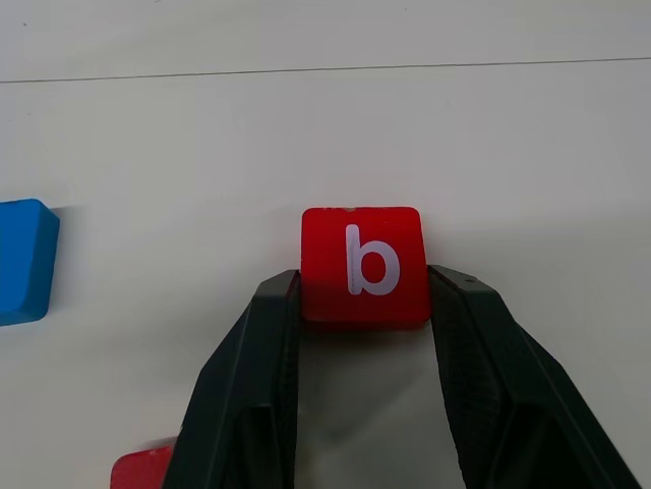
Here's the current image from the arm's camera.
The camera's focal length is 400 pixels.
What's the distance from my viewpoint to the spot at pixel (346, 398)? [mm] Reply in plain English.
99 millimeters from the camera.

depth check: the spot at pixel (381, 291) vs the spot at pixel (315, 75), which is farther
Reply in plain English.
The spot at pixel (315, 75), by depth.

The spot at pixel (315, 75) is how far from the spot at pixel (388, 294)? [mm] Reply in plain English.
About 97 millimeters, straight-line.

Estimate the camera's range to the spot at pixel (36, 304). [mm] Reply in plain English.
Around 105 millimeters.

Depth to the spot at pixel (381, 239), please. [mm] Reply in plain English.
I'd estimate 101 millimeters.

